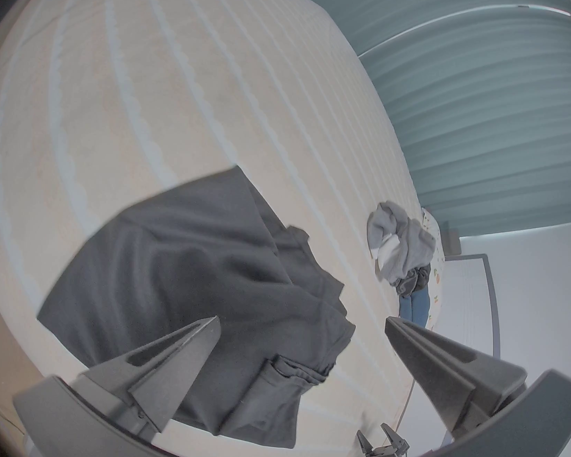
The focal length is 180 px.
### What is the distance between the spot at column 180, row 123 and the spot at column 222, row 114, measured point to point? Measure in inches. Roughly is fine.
2 inches

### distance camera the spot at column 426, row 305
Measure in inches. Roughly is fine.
17 inches

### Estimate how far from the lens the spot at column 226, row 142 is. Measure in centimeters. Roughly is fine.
19 centimeters

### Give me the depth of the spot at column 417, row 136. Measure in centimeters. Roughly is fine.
106 centimeters

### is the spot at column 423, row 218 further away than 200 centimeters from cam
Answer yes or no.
no

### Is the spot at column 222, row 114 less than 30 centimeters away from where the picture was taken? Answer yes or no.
yes

